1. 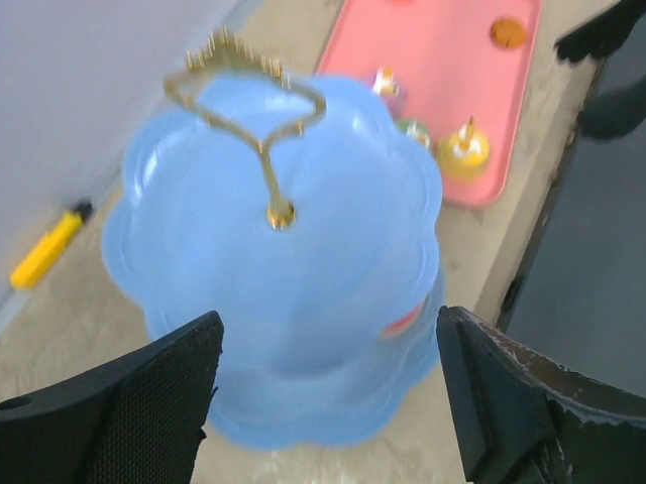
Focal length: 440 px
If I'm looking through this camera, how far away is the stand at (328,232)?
0.214 meters
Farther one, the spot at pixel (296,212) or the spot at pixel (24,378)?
the spot at pixel (24,378)
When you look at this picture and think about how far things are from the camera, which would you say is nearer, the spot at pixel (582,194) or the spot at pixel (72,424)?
the spot at pixel (72,424)
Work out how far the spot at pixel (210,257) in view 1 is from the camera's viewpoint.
0.211 meters
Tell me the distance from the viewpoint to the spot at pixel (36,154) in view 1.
0.399 meters
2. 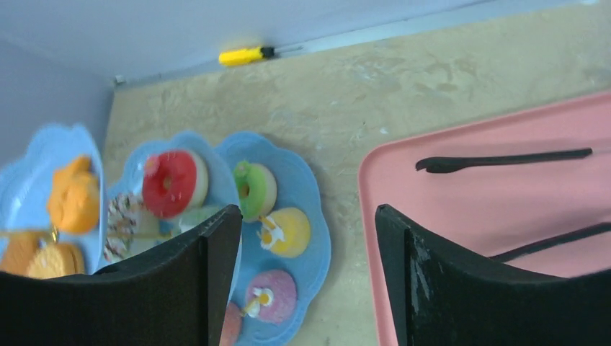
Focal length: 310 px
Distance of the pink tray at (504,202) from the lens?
0.270 meters
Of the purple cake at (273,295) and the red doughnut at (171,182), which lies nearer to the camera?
the red doughnut
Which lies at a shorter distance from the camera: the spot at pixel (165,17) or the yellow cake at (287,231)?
the yellow cake at (287,231)
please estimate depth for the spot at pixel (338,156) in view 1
0.224 meters
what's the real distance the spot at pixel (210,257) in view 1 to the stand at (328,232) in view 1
0.057 meters
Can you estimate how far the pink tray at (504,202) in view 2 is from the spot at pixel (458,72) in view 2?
0.134 meters
